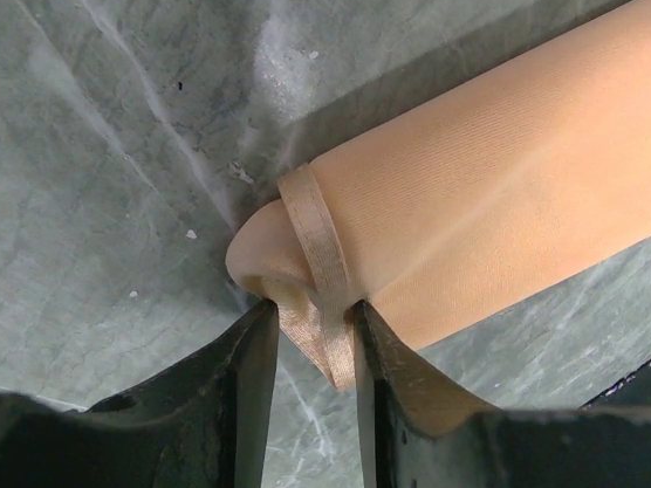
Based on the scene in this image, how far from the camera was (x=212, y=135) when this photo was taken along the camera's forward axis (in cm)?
11.4

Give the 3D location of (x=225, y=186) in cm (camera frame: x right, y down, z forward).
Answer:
(-2.4, -1.4, 12.3)

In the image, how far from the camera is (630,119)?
12.4 cm

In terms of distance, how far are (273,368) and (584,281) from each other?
13.8cm

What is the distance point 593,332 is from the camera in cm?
23.1

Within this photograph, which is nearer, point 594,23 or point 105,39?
point 105,39

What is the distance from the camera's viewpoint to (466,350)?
20.2 cm

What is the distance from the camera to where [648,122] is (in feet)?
0.41

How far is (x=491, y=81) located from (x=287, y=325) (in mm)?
84

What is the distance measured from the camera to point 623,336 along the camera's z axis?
0.800ft

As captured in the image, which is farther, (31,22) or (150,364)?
(150,364)

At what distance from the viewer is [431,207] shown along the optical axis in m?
0.12

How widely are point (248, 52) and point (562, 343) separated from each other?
0.635ft

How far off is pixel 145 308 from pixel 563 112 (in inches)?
4.58

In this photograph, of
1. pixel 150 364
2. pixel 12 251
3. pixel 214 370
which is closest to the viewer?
pixel 214 370

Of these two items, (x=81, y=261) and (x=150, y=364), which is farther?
(x=150, y=364)

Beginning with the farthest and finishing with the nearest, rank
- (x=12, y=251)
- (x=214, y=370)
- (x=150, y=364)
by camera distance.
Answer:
(x=150, y=364)
(x=12, y=251)
(x=214, y=370)

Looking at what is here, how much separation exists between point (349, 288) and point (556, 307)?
0.12 meters

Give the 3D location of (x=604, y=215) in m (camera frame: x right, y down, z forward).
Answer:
(0.081, -0.008, 0.144)

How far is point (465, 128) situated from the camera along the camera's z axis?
0.379 ft

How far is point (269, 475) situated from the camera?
0.686 feet

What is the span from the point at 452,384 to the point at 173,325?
8.7 cm

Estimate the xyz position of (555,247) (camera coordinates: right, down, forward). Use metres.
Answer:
(0.068, 0.001, 0.147)
